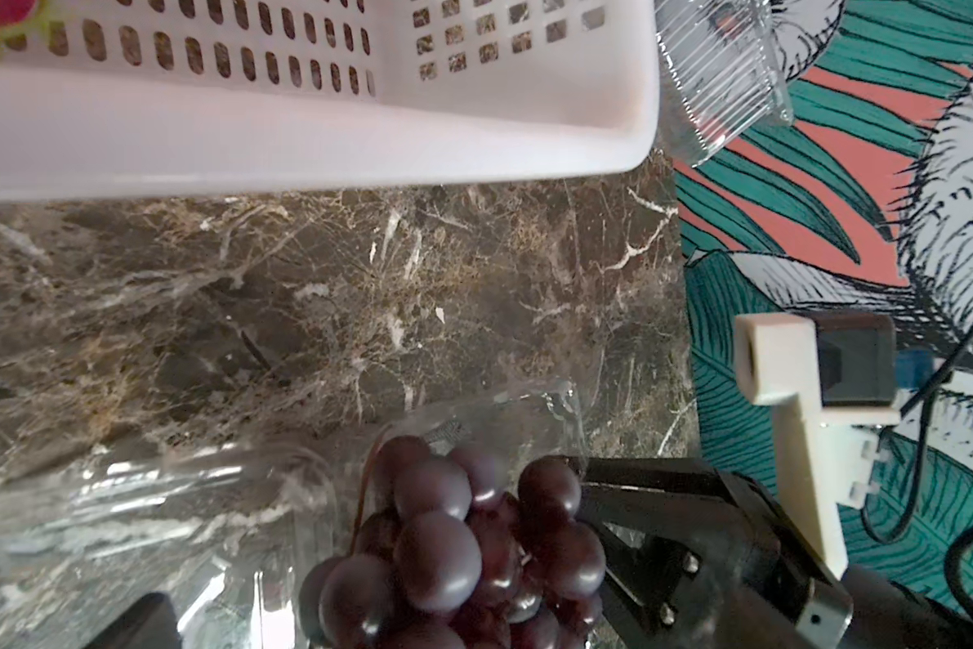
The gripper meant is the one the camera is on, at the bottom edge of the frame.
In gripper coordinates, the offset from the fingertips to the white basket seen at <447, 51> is 0 cm right, 7 cm up and 19 cm forward.
